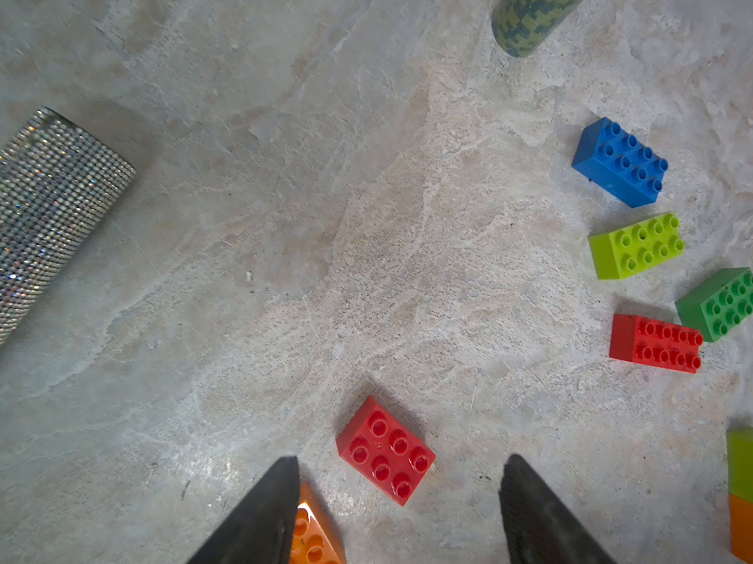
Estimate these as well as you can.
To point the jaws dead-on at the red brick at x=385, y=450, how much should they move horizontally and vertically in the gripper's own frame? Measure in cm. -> Aligning the claw with the red brick at x=385, y=450 in the gripper frame takes 0.8 centimetres left and 7.6 centimetres down.
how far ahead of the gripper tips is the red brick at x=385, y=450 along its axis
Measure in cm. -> 6.2 centimetres in the pointing direction.
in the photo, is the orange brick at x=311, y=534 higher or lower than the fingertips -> In the photo, the orange brick at x=311, y=534 appears lower than the fingertips.
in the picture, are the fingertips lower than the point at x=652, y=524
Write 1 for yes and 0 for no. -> 0.
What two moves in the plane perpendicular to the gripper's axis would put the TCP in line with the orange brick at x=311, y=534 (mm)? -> The gripper should go 45 millimetres left and 102 millimetres down.
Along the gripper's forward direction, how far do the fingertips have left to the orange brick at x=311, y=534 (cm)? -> About 3.7 centimetres.
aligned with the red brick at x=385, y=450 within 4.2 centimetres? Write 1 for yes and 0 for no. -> 0
